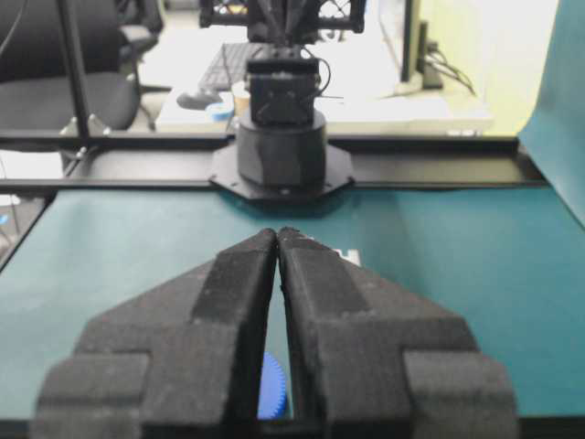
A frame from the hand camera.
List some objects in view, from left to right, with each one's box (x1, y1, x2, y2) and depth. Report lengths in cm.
- black office chair: [0, 0, 140, 130]; 187.5 cm
- white object: [155, 87, 231, 134]; 107.7 cm
- computer mouse: [176, 89, 222, 111]; 114.2 cm
- black computer keyboard: [199, 43, 264, 91]; 126.5 cm
- blue plastic lid: [206, 102, 234, 122]; 109.2 cm
- blue plastic lid: [258, 352, 286, 420]; 44.6 cm
- white object: [315, 82, 494, 135]; 112.4 cm
- computer monitor: [379, 0, 421, 82]; 128.4 cm

